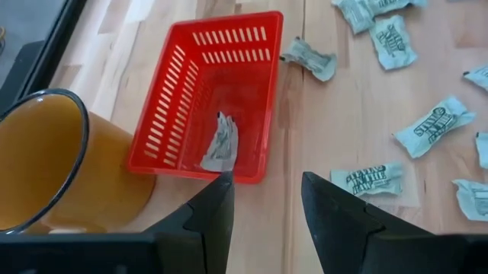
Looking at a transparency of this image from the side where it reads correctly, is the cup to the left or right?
Left.
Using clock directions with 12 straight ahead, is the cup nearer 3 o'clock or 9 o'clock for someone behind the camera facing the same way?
9 o'clock.
